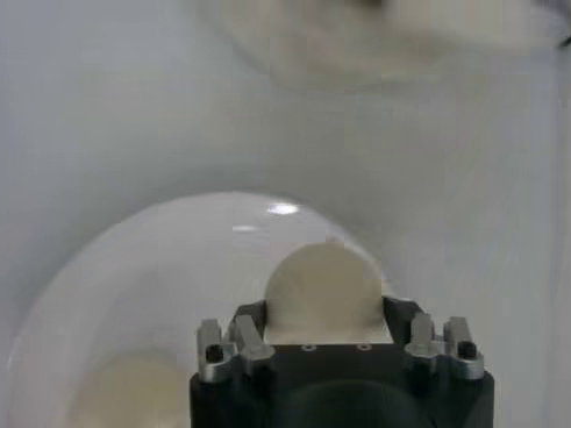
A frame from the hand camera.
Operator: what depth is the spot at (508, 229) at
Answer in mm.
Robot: ~406 millimetres
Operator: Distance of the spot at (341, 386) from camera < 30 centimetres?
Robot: yes
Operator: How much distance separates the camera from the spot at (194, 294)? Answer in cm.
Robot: ~31.6 centimetres
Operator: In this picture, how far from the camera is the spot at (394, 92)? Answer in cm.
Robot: ~37.9 centimetres
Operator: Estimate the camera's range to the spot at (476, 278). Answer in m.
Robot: ~0.392 metres
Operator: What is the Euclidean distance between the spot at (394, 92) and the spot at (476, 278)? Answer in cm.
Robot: ~21.2 centimetres
